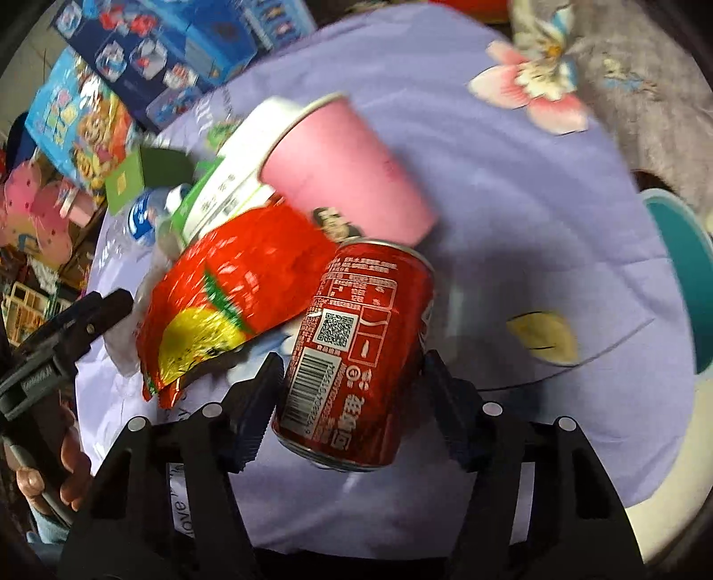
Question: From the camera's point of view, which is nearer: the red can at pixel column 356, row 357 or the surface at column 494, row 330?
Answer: the red can at pixel column 356, row 357

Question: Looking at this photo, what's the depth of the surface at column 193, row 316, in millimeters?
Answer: 147 mm

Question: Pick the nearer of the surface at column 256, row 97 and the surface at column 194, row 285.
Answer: the surface at column 194, row 285

